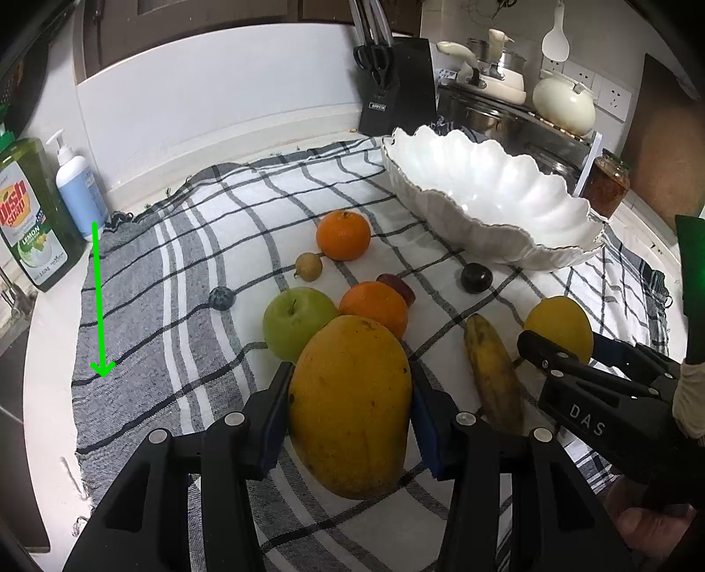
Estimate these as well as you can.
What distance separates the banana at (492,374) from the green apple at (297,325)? approx. 12.4 cm
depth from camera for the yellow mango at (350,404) approx. 8.6 cm
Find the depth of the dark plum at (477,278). approx. 21.0 cm
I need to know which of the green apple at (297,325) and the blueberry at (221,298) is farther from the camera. the blueberry
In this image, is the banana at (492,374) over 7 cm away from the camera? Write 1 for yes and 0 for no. 1
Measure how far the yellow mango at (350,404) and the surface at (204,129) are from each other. approx. 48.1 cm
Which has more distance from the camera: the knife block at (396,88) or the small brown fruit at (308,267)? the knife block
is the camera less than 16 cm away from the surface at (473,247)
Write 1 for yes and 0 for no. 0
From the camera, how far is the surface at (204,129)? approx. 34.3 cm
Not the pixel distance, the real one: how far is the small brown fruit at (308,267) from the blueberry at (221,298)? approx. 7.4 cm
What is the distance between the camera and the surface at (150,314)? approx. 19.6 cm
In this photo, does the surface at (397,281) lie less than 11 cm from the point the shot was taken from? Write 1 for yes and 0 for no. 0
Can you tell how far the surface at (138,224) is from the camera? approx. 26.3 cm
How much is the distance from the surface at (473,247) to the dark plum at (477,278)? approx. 3.0 cm
